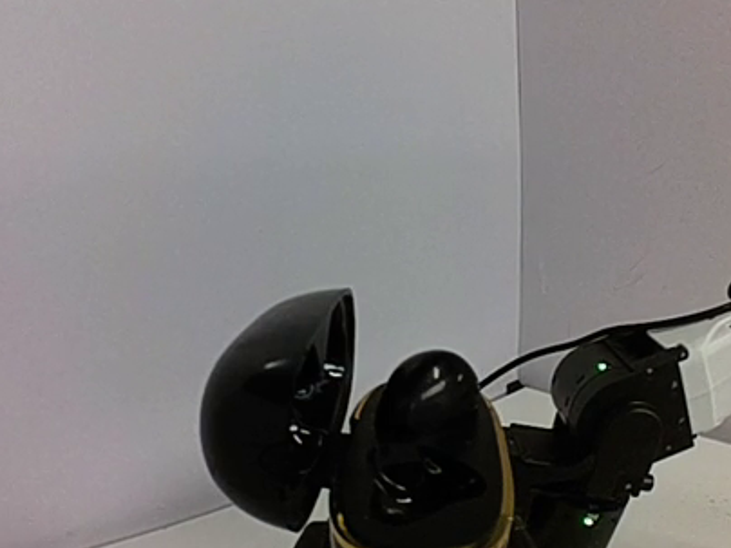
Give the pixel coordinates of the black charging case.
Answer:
[424,487]

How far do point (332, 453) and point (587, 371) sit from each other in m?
0.272

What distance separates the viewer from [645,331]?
1.109 ft

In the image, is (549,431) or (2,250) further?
(2,250)

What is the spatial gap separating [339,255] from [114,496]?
39.7 cm

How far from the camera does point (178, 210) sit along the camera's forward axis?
0.627 m

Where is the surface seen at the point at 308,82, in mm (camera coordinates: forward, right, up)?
(706, -69, 226)

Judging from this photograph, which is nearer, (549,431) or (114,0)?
(549,431)

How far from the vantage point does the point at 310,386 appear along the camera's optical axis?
8.8 cm

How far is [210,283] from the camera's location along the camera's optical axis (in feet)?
2.179

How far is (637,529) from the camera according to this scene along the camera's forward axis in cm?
57.9

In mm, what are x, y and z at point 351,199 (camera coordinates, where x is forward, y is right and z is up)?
(775, -17, 93)

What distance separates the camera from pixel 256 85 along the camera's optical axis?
0.663 meters

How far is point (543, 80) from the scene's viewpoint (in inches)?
36.60

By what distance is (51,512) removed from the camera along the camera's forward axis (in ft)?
1.871

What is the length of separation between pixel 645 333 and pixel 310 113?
0.498 metres

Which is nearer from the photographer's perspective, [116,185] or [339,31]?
[116,185]
